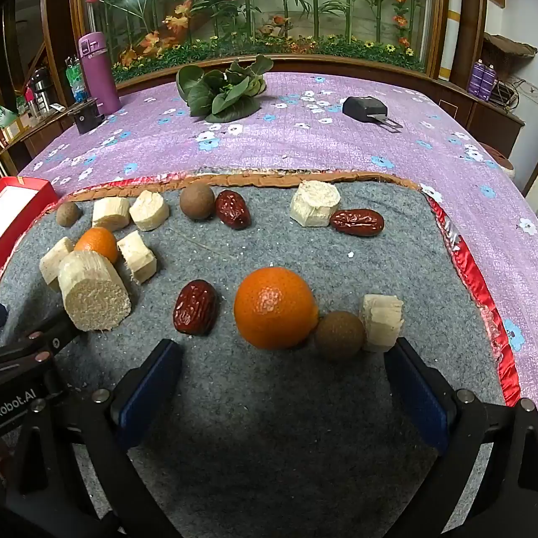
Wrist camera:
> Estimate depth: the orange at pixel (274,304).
0.094 meters.
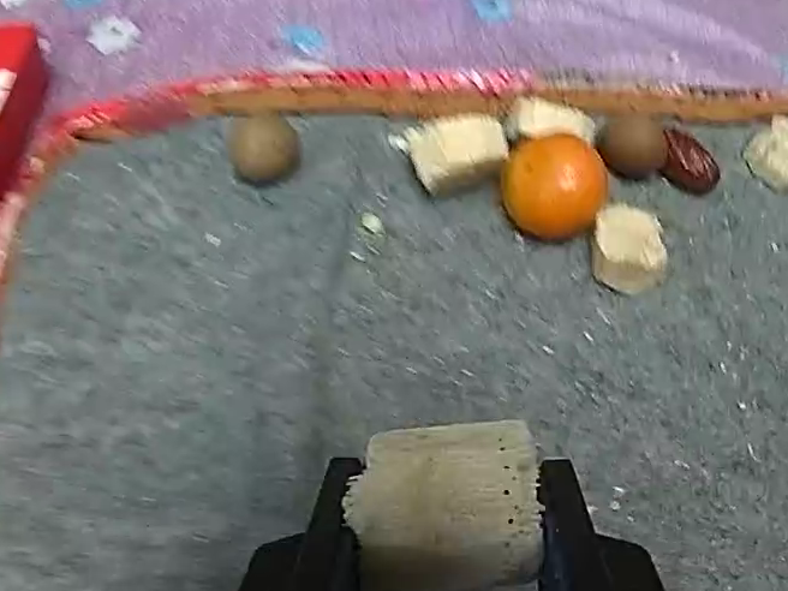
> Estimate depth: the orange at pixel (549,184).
0.222 meters.
